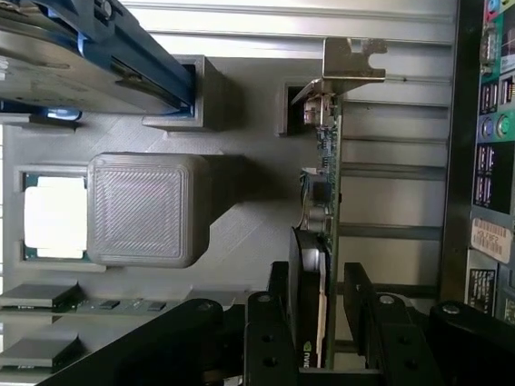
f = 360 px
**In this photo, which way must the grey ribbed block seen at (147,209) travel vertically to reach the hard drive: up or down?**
up

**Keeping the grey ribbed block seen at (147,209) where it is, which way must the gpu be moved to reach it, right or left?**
left

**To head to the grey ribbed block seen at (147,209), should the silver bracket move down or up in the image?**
down

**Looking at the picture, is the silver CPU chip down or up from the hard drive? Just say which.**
down

